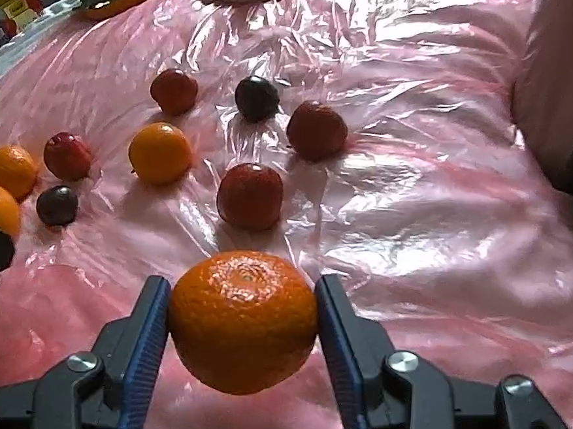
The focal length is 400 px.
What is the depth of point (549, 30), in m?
0.16
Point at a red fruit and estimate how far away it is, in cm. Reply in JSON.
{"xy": [251, 189], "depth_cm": 19.2}
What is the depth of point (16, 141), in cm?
31.6
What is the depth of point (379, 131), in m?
0.21
